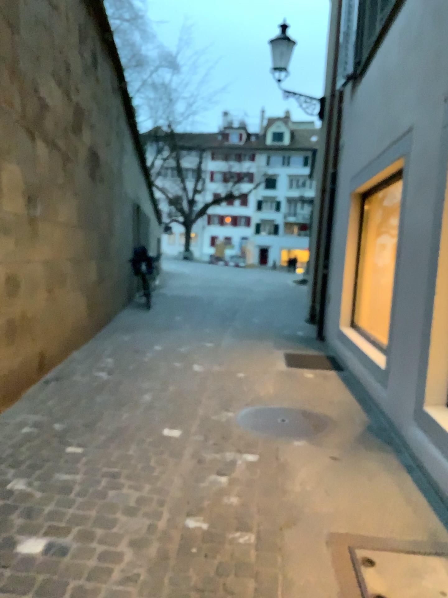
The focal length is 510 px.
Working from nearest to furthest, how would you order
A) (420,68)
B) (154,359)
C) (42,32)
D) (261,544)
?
(261,544) < (420,68) < (42,32) < (154,359)

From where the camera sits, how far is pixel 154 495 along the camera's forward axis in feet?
8.27

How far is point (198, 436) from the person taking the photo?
10.9 feet

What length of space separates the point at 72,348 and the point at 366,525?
11.3 feet

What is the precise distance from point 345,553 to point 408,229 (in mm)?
2260

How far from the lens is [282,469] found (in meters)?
2.89

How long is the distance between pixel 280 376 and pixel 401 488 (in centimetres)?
216

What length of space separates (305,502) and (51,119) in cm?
373

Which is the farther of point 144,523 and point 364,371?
point 364,371

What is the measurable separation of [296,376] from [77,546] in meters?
3.13

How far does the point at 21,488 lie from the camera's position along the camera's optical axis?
244 centimetres

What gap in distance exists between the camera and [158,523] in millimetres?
2283

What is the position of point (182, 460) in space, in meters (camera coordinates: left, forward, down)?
(0.24, 2.94, 0.97)

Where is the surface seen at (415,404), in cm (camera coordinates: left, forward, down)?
(-123, 324, 71)

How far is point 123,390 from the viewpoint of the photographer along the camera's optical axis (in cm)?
412

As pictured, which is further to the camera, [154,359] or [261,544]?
[154,359]

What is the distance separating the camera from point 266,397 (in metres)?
4.25

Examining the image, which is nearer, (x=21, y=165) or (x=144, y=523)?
(x=144, y=523)

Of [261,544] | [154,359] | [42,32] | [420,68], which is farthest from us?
[154,359]

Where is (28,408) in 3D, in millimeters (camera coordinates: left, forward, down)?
(1346, 3492, 802)

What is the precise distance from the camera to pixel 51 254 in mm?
4379

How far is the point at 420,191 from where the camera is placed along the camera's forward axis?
3453 millimetres

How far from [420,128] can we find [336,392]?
229 cm
